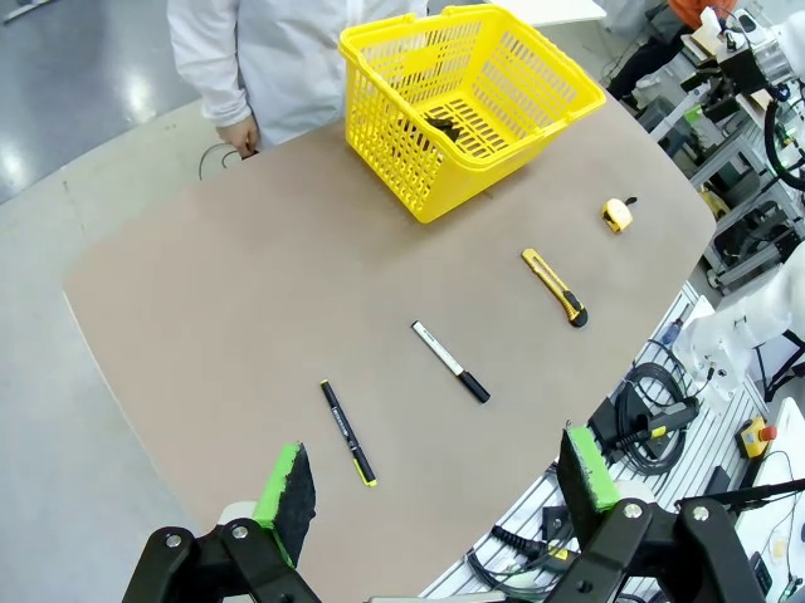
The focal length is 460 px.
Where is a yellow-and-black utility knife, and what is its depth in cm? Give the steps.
Location: (576, 313)
Opposite edges: (529, 248), (584, 323)
Size in pixels = √((584 - 529)² + (323 - 248)²) = 93 px
True size ≈ 14.2 cm
Depth = focal length · true size / size in pixels = 460 · 14.2 / 93 = 70.2 cm
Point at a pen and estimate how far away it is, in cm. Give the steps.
Location: (466, 376)
Opposite edges: (414, 323), (487, 400)
Size in pixels = √((487 - 414)² + (400 - 323)²) = 106 px
True size ≈ 13.6 cm
Depth = focal length · true size / size in pixels = 460 · 13.6 / 106 = 59.0 cm
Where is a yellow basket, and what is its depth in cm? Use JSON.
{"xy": [468, 68], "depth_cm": 72.7}
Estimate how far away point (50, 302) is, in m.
1.22
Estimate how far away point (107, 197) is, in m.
1.42
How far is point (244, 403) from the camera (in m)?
0.49
